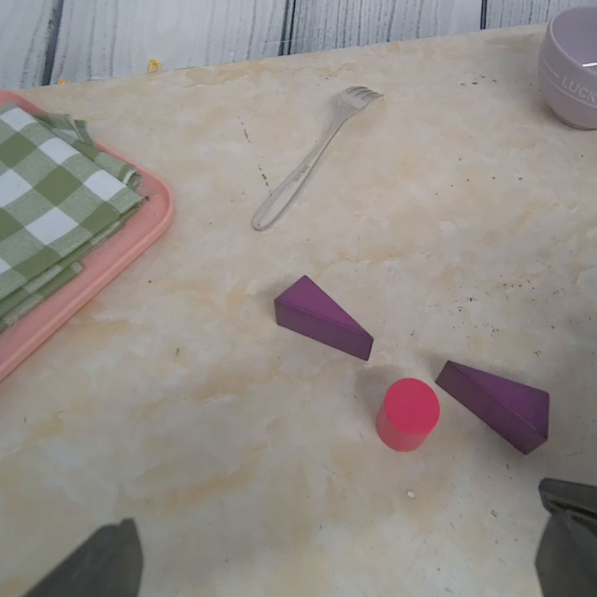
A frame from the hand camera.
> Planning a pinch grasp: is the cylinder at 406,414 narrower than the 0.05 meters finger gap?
Yes.
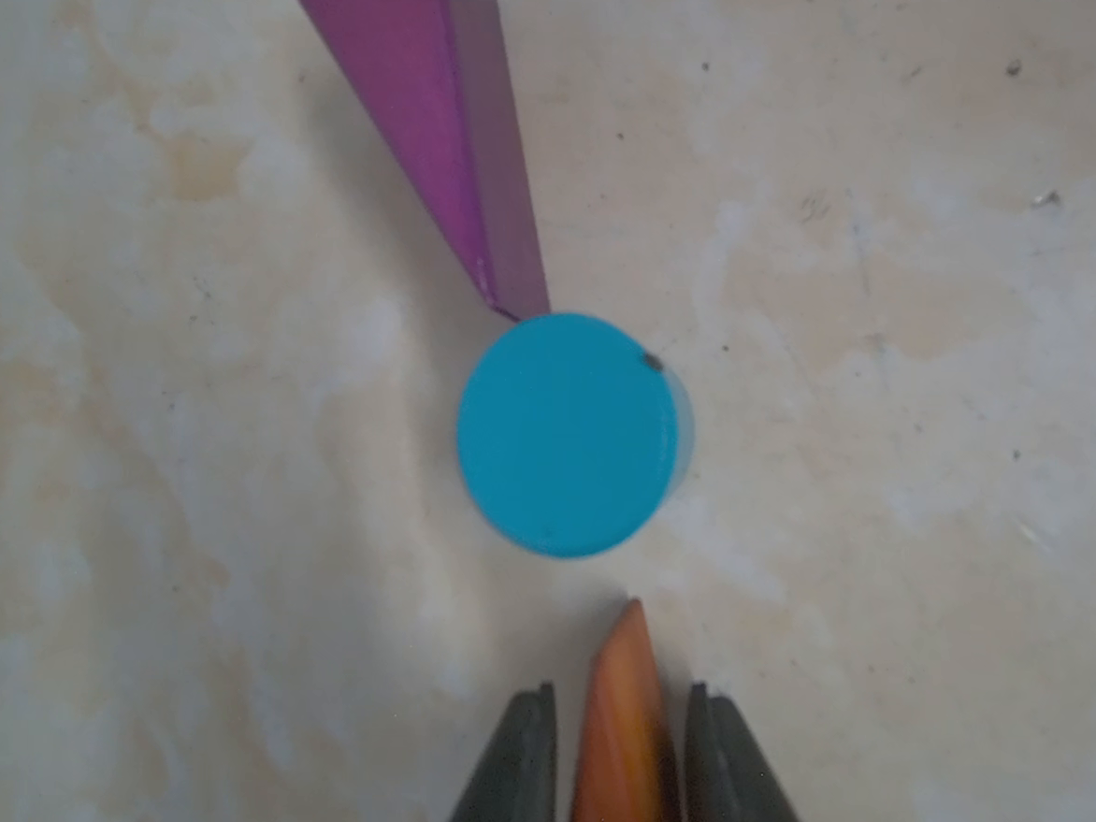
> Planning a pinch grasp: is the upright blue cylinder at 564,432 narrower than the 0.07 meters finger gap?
Yes.
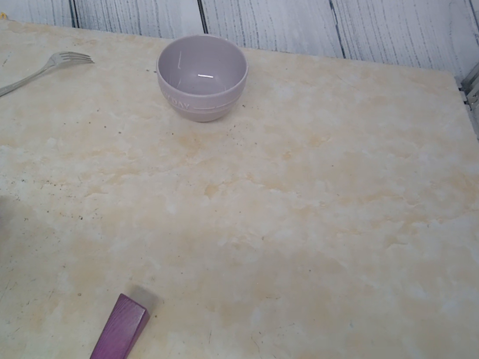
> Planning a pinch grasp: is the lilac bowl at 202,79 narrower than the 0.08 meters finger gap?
No.
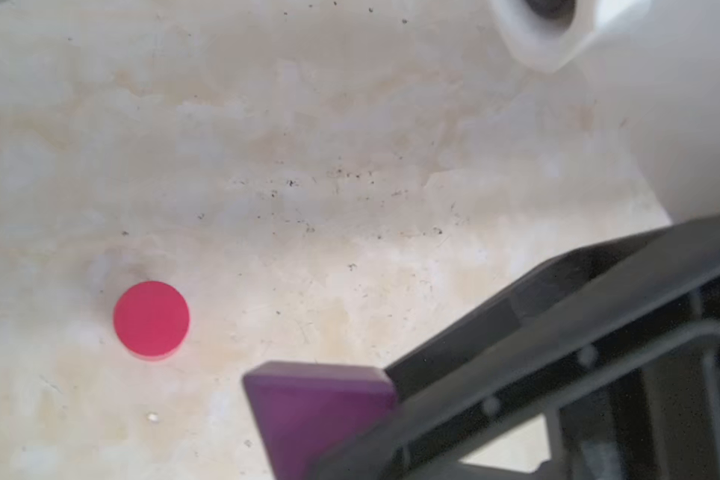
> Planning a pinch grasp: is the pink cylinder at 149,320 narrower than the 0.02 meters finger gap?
No.
